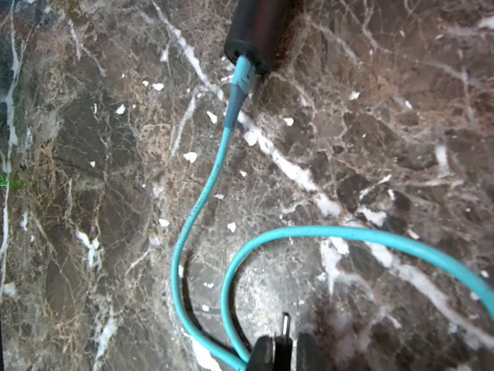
Where along the depth axis is the small black plug at (283, 357), counting from the camera? A rough figure will do.
0.09 metres
